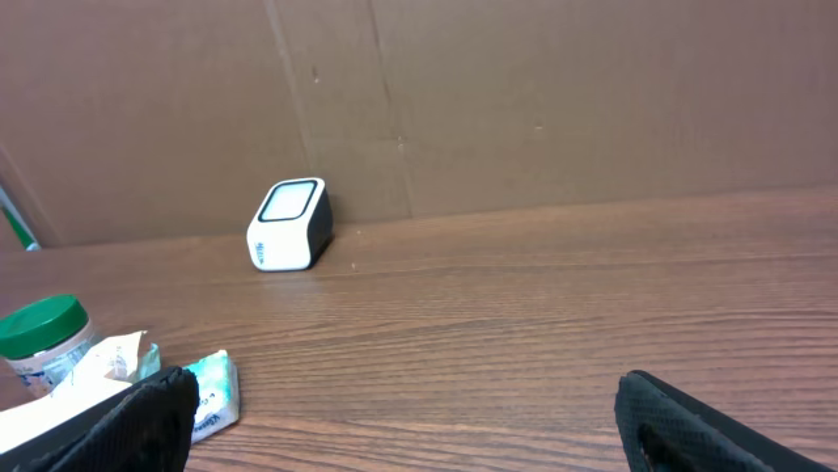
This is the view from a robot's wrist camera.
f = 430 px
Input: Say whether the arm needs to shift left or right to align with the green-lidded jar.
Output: left
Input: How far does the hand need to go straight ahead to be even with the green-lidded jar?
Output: about 227 mm
